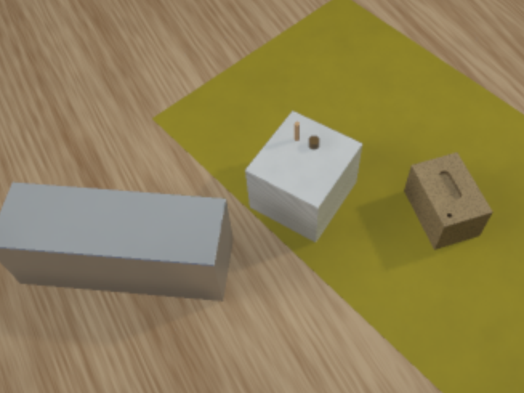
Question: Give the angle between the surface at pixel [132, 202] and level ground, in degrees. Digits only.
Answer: 0

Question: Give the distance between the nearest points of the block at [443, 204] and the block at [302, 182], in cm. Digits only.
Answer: 4.8

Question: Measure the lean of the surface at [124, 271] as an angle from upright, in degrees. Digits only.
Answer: 0

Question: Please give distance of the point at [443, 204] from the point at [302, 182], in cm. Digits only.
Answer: 12.9

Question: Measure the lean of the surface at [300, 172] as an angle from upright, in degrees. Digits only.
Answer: 90

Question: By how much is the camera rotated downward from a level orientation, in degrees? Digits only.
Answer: 58

